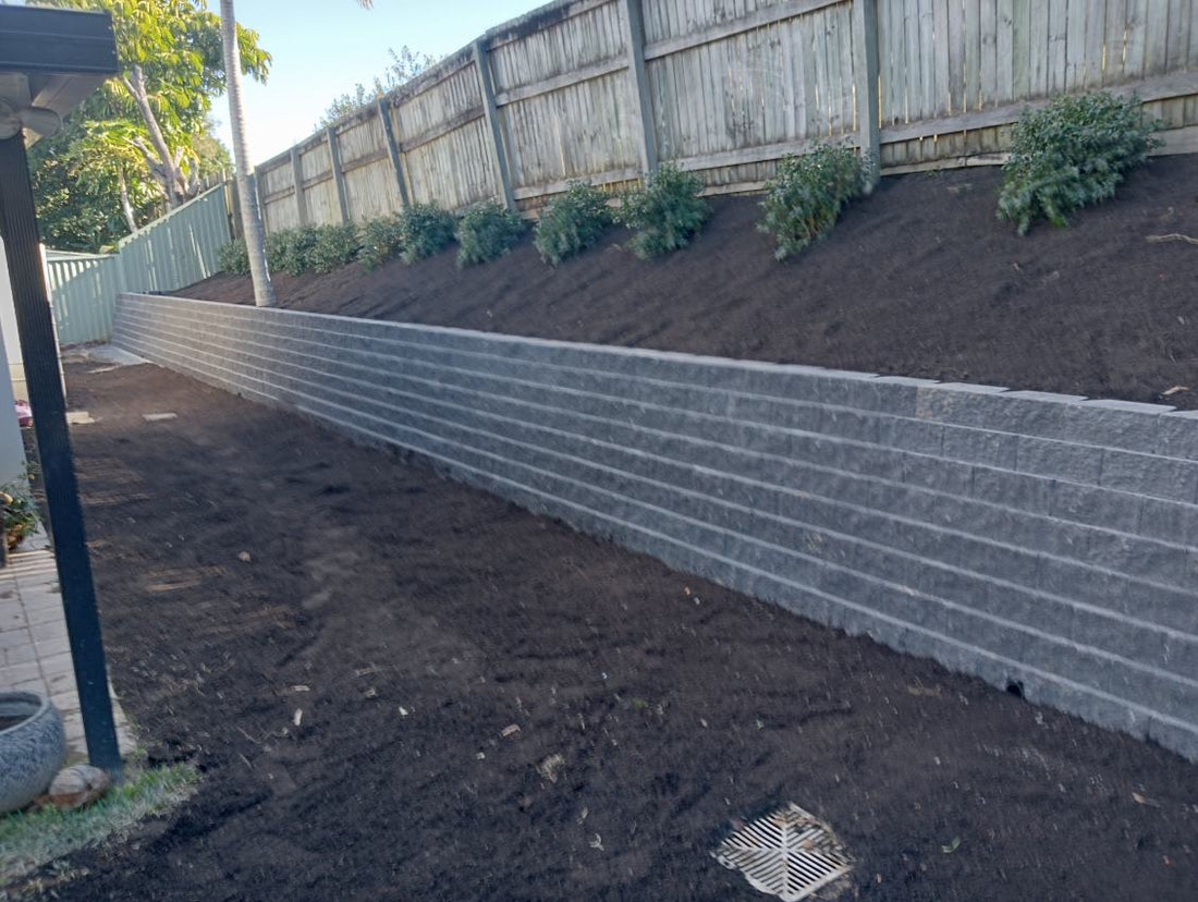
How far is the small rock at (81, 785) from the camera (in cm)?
379.5
